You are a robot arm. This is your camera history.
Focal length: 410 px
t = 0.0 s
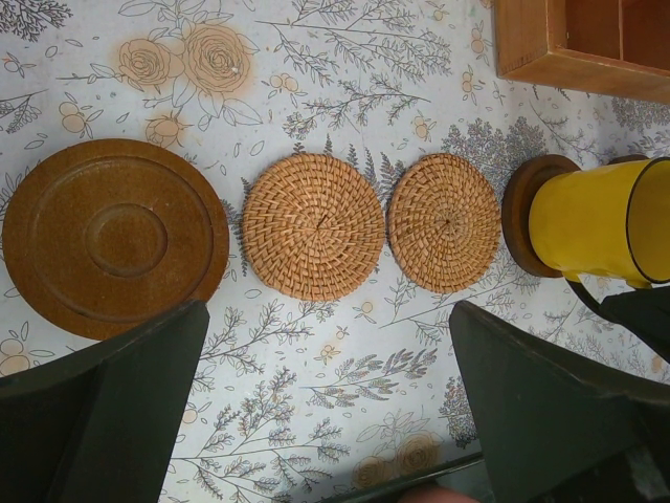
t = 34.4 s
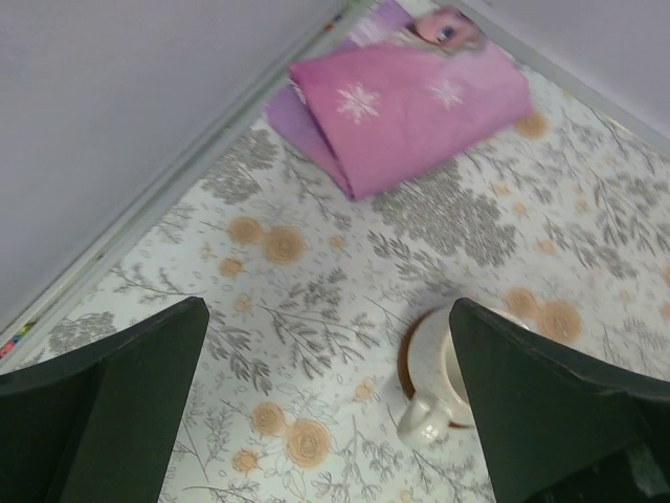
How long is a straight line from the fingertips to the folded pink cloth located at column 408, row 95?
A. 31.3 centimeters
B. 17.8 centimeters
A
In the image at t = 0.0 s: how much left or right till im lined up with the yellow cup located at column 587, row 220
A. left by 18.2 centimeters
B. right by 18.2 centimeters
B
